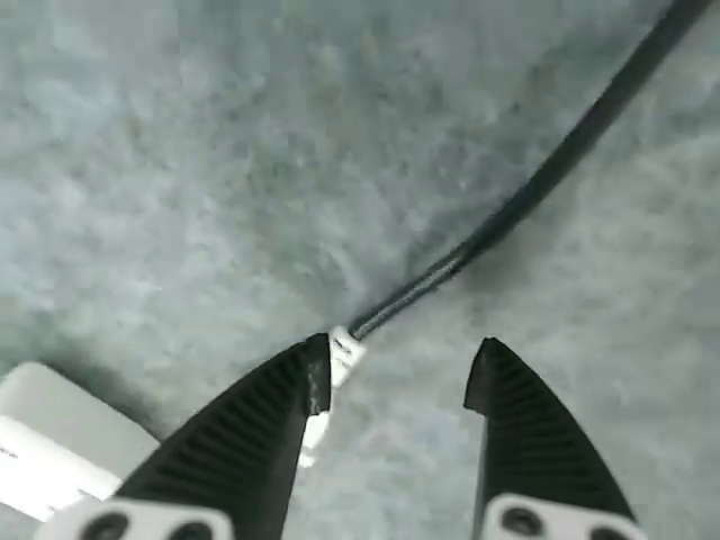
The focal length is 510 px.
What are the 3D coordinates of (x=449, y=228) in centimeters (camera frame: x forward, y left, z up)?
(12.4, -2.3, 0.9)

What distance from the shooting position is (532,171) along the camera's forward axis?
11.7 cm

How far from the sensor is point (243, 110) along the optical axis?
110 mm

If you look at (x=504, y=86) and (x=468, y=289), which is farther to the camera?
(x=468, y=289)

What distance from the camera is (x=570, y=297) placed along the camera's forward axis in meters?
0.134

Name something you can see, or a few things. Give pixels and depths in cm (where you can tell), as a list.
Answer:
- small white two-prong plug [343,352]: 13.8 cm
- thin black cord [563,146]
- white rectangular outlet block [50,444]: 12.4 cm

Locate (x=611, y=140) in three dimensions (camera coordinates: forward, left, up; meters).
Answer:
(0.113, -0.057, 0.028)

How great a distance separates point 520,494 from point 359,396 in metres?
0.076

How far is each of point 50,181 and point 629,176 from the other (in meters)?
0.134

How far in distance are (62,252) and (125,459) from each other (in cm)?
5.7

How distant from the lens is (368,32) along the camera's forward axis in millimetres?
102

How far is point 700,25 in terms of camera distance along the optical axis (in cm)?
10.2

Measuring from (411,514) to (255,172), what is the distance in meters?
0.133

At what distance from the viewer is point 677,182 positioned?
0.390 ft

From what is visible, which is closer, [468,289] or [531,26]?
[531,26]

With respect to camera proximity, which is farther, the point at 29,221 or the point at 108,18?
the point at 29,221

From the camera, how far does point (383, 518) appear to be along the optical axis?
182 millimetres

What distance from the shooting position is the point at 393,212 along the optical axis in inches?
4.80
